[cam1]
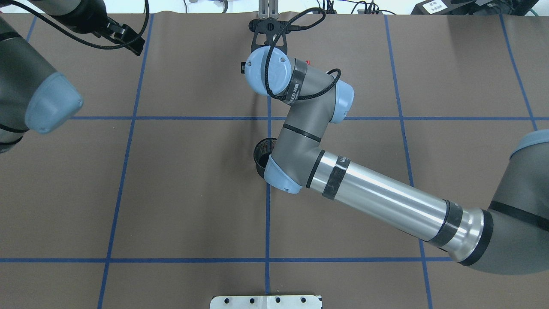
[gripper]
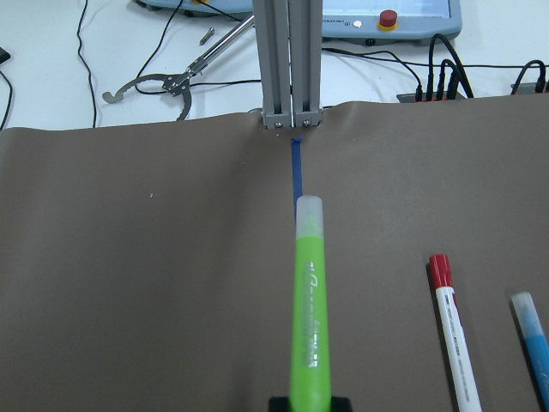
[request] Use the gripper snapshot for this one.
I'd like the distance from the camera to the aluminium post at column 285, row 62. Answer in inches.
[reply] Its depth is about 15.6 inches.
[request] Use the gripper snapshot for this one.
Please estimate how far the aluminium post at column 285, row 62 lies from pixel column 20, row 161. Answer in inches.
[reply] approx 13.5 inches
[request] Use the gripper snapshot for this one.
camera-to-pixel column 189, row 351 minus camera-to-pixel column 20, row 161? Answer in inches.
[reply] Close to -5.4 inches.
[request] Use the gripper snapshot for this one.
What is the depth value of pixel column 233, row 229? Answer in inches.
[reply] Close to 16.0 inches.
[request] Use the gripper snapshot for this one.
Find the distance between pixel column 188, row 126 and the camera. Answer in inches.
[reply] I'd estimate 19.3 inches.
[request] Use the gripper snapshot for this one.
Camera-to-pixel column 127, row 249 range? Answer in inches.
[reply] The depth is 15.9 inches.
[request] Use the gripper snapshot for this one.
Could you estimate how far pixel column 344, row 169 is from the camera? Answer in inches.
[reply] About 17.2 inches.
